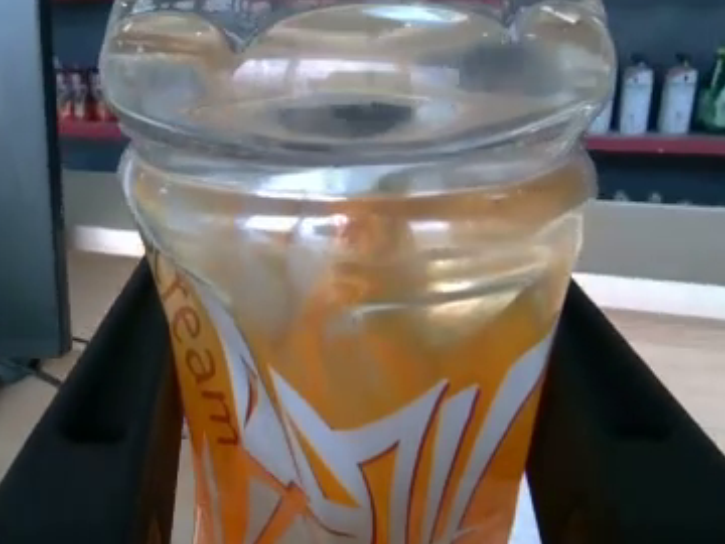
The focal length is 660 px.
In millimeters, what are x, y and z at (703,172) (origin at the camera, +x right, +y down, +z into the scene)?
(851, -251, 1750)

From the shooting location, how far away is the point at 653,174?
5.845 ft

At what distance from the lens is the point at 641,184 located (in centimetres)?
179.6

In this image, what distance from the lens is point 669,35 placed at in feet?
5.710

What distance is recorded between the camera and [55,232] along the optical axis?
40.5 cm

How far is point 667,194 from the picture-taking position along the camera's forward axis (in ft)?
5.840

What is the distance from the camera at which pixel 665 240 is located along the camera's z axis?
16.20 inches

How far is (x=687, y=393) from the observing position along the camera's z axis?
1.648ft

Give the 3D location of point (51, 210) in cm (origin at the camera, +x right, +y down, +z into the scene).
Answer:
(-19.8, -3.9, 40.1)

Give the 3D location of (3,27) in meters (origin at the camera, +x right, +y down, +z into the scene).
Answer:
(-0.222, -0.151, 0.384)

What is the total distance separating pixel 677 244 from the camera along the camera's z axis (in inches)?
15.96

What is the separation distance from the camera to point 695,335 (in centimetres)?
48.4
